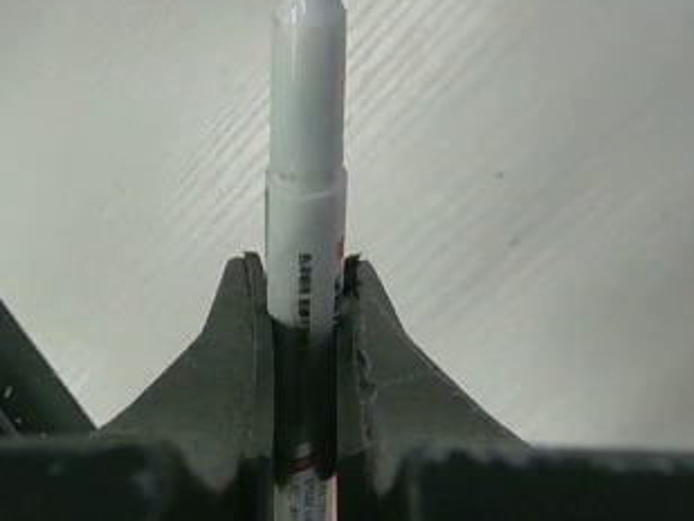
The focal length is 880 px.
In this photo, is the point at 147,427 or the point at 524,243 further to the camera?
the point at 524,243

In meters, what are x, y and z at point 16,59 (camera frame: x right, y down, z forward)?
(-0.122, -0.074, 0.315)

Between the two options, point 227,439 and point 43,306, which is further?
point 43,306

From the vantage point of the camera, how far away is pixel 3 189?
0.33 metres

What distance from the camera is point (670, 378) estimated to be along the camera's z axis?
0.837 feet

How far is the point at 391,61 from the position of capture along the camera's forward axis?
10.56 inches

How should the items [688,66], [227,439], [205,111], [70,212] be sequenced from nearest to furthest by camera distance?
[227,439] → [688,66] → [205,111] → [70,212]

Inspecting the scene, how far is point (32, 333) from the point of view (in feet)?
1.07

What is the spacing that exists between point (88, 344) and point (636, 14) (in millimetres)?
217

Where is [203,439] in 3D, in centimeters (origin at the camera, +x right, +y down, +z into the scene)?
(-1.2, 1.5, 7.7)

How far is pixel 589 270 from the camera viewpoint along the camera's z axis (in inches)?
10.16

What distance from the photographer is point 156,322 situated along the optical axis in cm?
31.0

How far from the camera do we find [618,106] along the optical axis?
24.8 cm

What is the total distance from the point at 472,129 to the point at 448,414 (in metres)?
0.19

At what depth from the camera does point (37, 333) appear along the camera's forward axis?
327 millimetres

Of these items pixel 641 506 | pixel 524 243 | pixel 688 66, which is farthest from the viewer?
pixel 524 243

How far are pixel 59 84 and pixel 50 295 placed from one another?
3.07 inches

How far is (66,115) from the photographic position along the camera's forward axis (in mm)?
311

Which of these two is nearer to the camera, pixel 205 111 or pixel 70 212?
pixel 205 111

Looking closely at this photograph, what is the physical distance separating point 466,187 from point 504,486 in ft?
0.77

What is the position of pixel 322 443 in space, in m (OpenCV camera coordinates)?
(-0.003, 0.021, 0.106)

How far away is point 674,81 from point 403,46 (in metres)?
0.08
